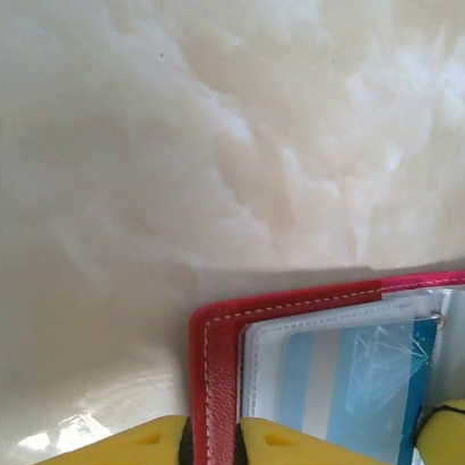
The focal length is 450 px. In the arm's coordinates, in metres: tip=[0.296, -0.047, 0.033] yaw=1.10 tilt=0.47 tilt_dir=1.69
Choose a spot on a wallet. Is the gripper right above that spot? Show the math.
Wallet: at (216, 375)
Spot straight below the gripper: (180, 393)
Offset right in the picture ≈ 0.009 m
Offset up in the picture ≈ 0.005 m
Picture right, in the arm's axes = (cos(yaw), sin(yaw)) = (cos(1.10), sin(1.10)) = (0.454, 0.891)
Picture up, in the arm's axes = (-sin(yaw), cos(yaw)) = (-0.891, 0.454)
Move = offset right * picture right + offset up * picture up = 0.009 * (0.454, 0.891) + 0.005 * (-0.891, 0.454) = (0.000, 0.010) m
New position = tip + move = (0.296, -0.047) + (0.000, 0.010) = (0.296, -0.037) m
Distance to move = sqrt(0.000^2 + 0.010^2) = 0.010 m
Lined up (within 0.02 m)? 0.010 < 0.02, so yes
